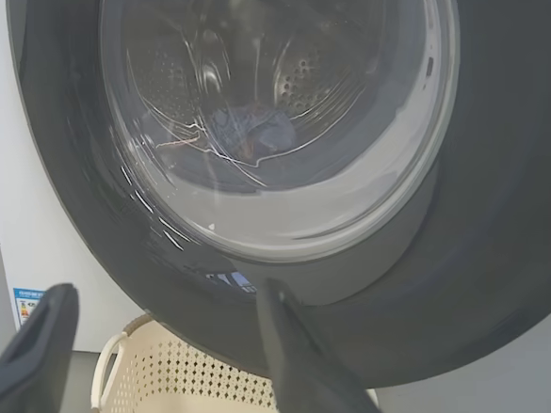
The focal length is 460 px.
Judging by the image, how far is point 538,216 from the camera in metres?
0.27

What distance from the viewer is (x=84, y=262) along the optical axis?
20.99 inches

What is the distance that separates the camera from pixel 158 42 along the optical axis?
0.43m

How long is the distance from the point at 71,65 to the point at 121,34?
0.189 feet

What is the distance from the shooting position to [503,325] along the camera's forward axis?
0.941 feet

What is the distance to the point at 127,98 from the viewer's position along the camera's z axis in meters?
0.44

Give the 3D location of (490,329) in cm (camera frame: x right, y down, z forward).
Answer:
(12.0, 7.1, 29.0)

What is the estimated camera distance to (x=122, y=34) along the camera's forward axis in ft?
1.39

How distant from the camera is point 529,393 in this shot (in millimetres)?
752

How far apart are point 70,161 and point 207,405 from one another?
36.9 cm

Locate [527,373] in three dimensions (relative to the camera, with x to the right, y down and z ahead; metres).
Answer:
(0.380, 0.258, 0.788)

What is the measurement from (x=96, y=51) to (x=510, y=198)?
1.159 feet

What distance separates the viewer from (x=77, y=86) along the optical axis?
1.361 ft

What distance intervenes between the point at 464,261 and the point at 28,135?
41.0 centimetres

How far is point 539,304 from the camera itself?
0.28 m

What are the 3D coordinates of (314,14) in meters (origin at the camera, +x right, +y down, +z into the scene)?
(0.035, -0.182, 0.457)
